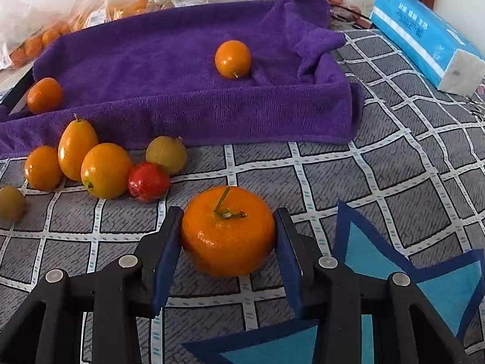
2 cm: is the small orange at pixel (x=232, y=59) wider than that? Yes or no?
yes

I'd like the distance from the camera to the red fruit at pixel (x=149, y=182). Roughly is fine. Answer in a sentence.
It's 13 cm away.

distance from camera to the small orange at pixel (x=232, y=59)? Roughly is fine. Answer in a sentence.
I'd estimate 20 cm.

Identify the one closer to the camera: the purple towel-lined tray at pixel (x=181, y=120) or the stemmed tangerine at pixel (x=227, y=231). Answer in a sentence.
That would be the stemmed tangerine.

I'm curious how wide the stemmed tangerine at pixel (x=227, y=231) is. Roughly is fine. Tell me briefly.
Around 4 cm, I'd say.

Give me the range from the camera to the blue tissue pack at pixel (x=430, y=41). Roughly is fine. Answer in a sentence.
The camera is 18 cm from the blue tissue pack at pixel (x=430, y=41).

